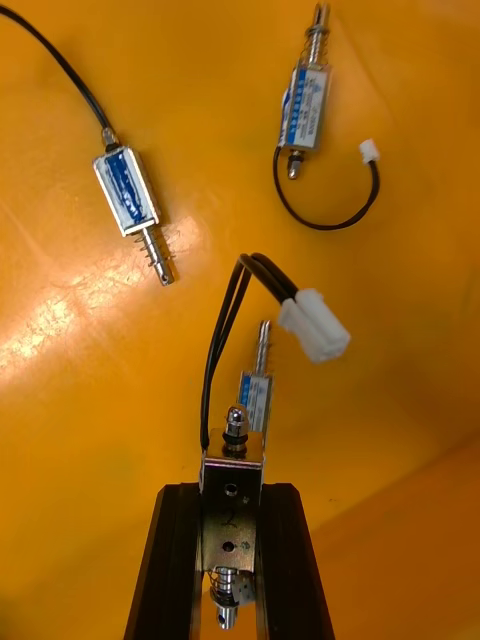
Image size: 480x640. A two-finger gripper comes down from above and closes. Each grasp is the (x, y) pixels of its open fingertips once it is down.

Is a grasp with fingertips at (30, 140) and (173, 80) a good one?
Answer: No

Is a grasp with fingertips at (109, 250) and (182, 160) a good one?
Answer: Yes

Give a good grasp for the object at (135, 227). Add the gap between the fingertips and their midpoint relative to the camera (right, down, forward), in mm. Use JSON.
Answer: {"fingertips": [[94, 226], [185, 193]], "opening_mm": 39, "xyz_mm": [-36, -40, 157]}

